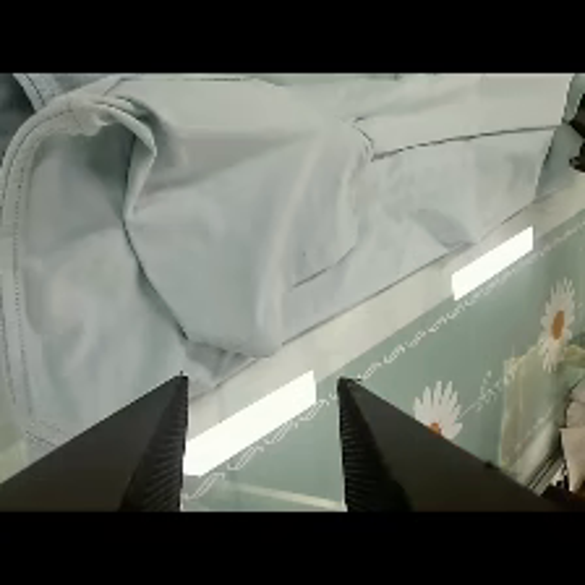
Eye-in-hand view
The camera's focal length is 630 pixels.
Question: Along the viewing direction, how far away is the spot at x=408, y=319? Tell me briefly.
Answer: The z-distance from the camera to the spot at x=408, y=319 is 20.6 inches.

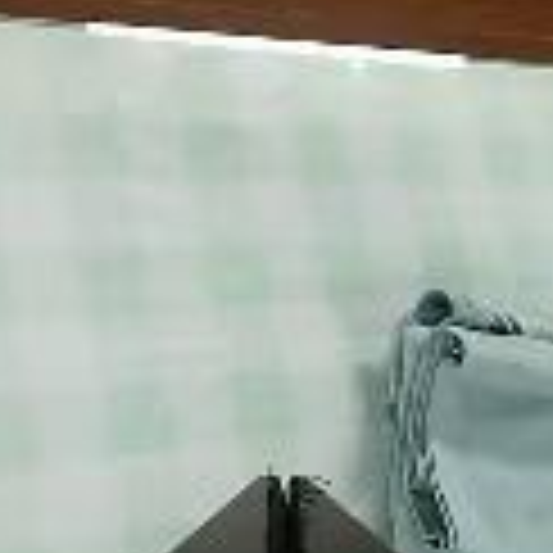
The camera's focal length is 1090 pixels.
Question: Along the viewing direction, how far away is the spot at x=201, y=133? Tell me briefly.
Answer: The z-distance from the camera to the spot at x=201, y=133 is 25.7 inches.

